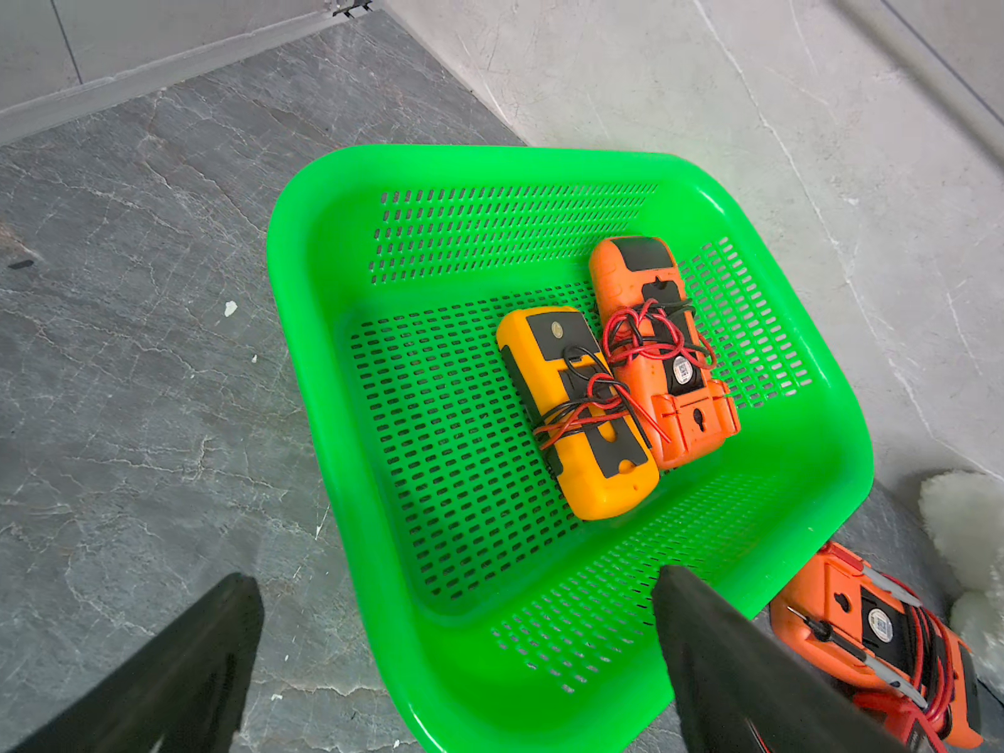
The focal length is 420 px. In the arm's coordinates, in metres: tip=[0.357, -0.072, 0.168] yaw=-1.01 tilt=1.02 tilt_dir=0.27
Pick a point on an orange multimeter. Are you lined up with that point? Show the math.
Orange multimeter: pixel (657, 351)
Where the gripper would land, going straight down: (387, 597)
Offset right in the image ~ 0.202 m
Offset up in the image ~ 0.149 m
Image right, in the arm's axes = (cos(yaw), sin(yaw)) = (cos(-1.01), sin(-1.01)) = (0.532, -0.847)
Image up, in the arm's axes = (-sin(yaw), cos(yaw)) = (0.847, 0.532)
Move = offset right * image right + offset up * image up = 0.202 * (0.532, -0.847) + 0.149 * (0.847, 0.532) = (0.234, -0.092) m
Target = tip + move = (0.357, -0.072) + (0.234, -0.092) = (0.591, -0.164) m
Length of the move = sqrt(0.234**2 + (-0.092)**2) = 0.251 m
Lined up (within 0.02 m)? 0.251 >= 0.02, so no
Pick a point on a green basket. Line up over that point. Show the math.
Green basket: pixel (312, 326)
Where the gripper would land, going straight down: (387, 597)
Offset right in the image ~ -0.038 m
Offset up in the image ~ 0.090 m
Image right, in the arm's axes = (cos(yaw), sin(yaw)) = (cos(-1.01), sin(-1.01)) = (0.532, -0.847)
Image up, in the arm's axes = (-sin(yaw), cos(yaw)) = (0.847, 0.532)
Move = offset right * image right + offset up * image up = -0.038 * (0.532, -0.847) + 0.090 * (0.847, 0.532) = (0.056, 0.080) m
Target = tip + move = (0.357, -0.072) + (0.056, 0.080) = (0.413, 0.008) m
Length of the move = sqrt(0.056**2 + 0.080**2) = 0.098 m
Lined up already (within 0.02 m)? 0.098 >= 0.02, so no
